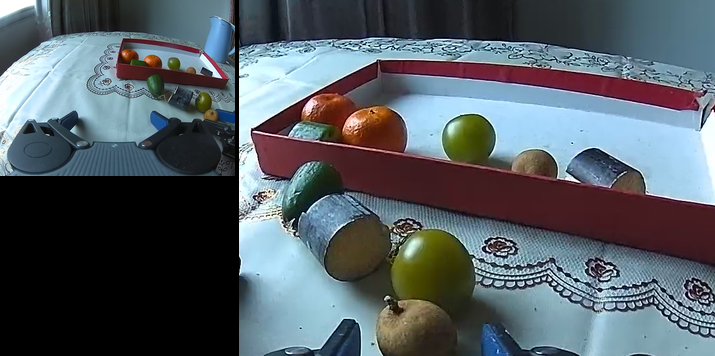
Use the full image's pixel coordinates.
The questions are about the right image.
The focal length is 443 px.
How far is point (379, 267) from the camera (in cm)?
21.4
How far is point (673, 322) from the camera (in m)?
0.17
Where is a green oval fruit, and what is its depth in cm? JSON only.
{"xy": [310, 185], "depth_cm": 23.7}
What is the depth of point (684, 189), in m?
0.25
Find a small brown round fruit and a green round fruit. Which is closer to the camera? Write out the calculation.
Small brown round fruit: pixel (417, 336), depth ≈ 15.0 cm
Green round fruit: pixel (433, 270), depth ≈ 17.2 cm
Compare the depths: 15.0 < 17.2
Answer: small brown round fruit
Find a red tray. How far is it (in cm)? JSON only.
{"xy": [512, 198], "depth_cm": 22.4}
